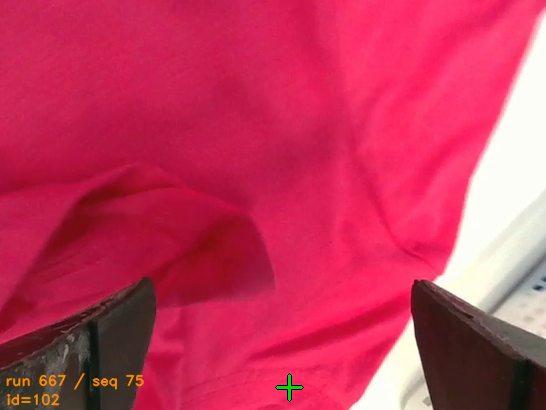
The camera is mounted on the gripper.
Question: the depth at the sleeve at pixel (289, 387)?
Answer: 25.0 cm

